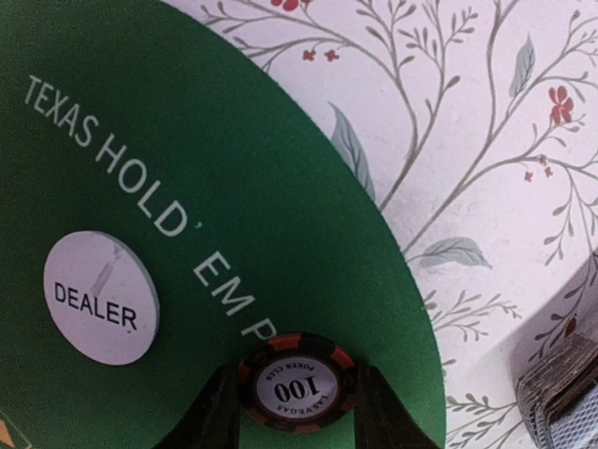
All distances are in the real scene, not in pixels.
I want to know how far the point at (24, 237) is from the point at (80, 46).
=> 7.2 centimetres
For this image, determine the depth of the point at (149, 385).
=> 9.5 centimetres
Compute the depth of the point at (277, 381) in camera coordinates.
=> 9.0 centimetres
how far away is the point at (382, 356) from the camera in this shot
=> 9.3 centimetres
Estimate the distance from the camera to the point at (443, 110).
=> 8.6 centimetres
How much distance separates the camera from the point at (124, 198)?
=> 8.7 centimetres
